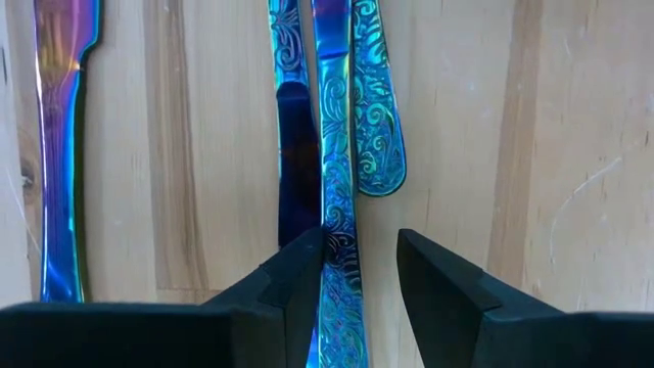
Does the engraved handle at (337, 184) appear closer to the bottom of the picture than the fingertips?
No
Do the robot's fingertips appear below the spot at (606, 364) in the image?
No
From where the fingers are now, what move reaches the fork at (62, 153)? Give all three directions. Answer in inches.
Left: 3.8 in, up: 1.1 in, forward: 0.3 in
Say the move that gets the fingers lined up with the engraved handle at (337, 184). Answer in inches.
Left: 0.3 in, up: 0.8 in
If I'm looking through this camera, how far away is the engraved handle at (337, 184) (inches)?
4.2 in
